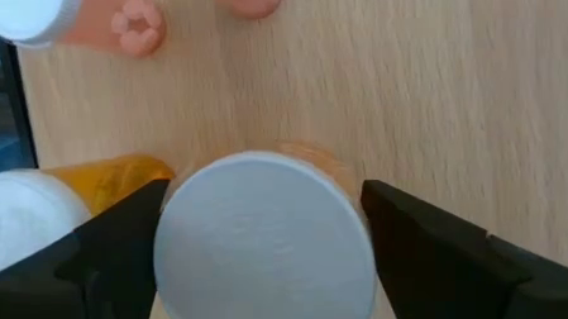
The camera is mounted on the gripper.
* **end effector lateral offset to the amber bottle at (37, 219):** Left by 5.8 cm
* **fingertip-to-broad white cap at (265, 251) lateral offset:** Left by 0.4 cm
